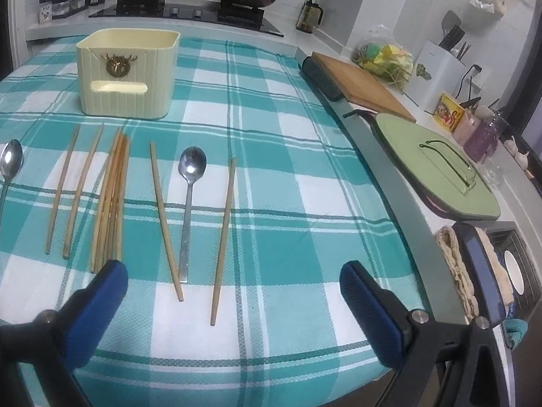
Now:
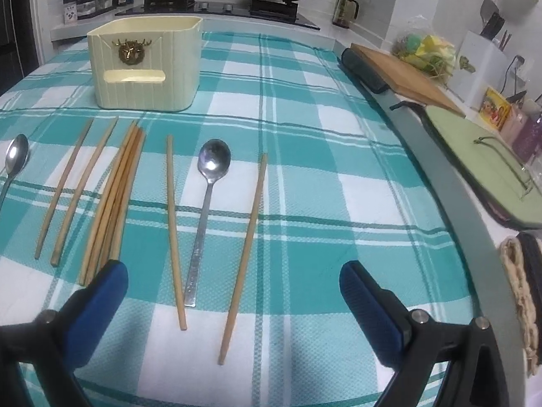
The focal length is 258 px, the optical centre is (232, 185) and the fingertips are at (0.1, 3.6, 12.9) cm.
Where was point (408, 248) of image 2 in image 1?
[355, 234]
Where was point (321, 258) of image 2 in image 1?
[283, 243]
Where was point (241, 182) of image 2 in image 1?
[215, 182]
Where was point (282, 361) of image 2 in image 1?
[259, 321]
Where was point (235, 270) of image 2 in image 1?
[216, 252]
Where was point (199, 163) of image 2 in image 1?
[180, 167]
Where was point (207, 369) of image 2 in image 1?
[202, 330]
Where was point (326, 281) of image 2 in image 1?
[288, 261]
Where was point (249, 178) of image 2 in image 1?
[221, 179]
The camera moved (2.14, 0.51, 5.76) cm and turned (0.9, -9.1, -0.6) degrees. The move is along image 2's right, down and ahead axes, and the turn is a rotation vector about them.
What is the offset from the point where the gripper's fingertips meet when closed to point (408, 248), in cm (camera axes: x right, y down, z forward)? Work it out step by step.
In image 1: (355, 234)
Lens distortion: too large to triangulate
Depth by eye ≈ 22.5 cm
Right of the camera ≈ 19.0 cm
Down from the camera ≈ 6.8 cm
From the fingertips = (right, down, depth) - fingertips = (19.0, 6.8, 22.5) - (0.1, 3.6, 12.9) = (18.9, 3.2, 9.6) cm
Between the fingers? no
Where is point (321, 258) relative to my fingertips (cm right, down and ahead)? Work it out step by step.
In image 1: (283, 243)
Lens distortion: small
Without the rotation = (283, 243) rotated by (-0.9, 9.1, 0.6) degrees = (327, 251)
Disparity in y = 251 - 258 = -7 px, too small to triangulate
Depth by eye ≈ 21.5 cm
Right of the camera ≈ 8.0 cm
Down from the camera ≈ 6.6 cm
From the fingertips = (right, down, depth) - fingertips = (8.0, 6.6, 21.5) - (0.1, 3.6, 12.9) = (7.9, 3.0, 8.6) cm
Between the fingers? no
